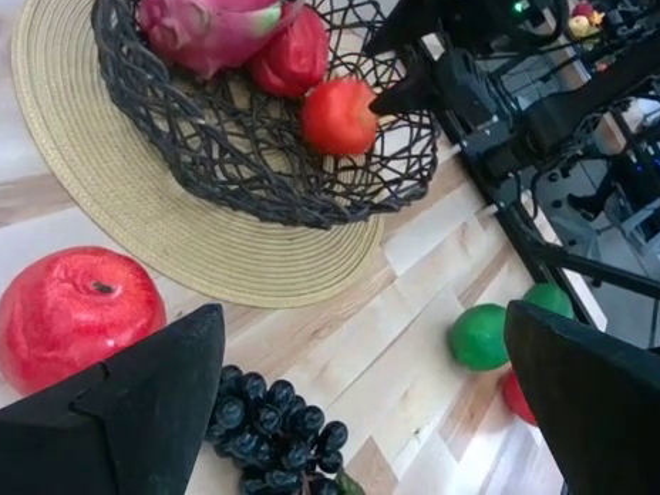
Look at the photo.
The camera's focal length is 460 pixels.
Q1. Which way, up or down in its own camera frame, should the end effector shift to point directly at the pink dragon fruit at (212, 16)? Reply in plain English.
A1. Should be up.

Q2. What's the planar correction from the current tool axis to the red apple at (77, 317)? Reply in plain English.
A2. Move the gripper 4.9 inches left and 1.9 inches down.

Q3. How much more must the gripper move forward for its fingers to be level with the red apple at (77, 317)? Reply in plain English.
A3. That'd be 3.5 inches.

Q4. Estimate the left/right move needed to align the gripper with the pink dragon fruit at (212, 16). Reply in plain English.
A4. About 3.7 inches left.

